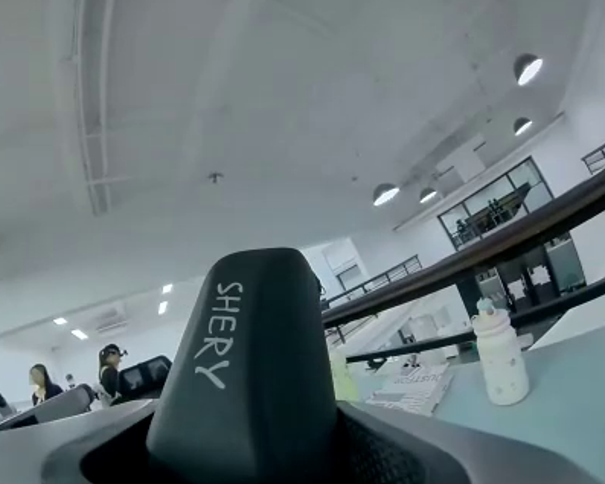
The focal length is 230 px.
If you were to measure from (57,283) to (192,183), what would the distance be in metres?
2.45

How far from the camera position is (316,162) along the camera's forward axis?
446.5 centimetres

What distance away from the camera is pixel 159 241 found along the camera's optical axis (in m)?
2.86

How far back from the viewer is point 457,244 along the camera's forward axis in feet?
20.98

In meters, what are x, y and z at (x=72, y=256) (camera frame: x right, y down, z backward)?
(-2.896, 0.054, -2.041)

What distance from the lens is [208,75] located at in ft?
7.06

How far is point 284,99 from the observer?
2970mm

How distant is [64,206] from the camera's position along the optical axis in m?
1.98

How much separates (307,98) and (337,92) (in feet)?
1.60

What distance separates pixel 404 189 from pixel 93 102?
22.522ft

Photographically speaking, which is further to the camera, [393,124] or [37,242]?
[393,124]

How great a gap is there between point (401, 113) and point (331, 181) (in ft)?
6.45

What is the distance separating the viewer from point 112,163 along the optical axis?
2188 millimetres

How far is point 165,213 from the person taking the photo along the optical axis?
3021 millimetres

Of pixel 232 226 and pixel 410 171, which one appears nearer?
pixel 232 226

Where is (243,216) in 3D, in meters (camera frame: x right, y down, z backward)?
(-0.991, -0.444, -3.846)

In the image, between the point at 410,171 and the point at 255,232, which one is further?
the point at 410,171
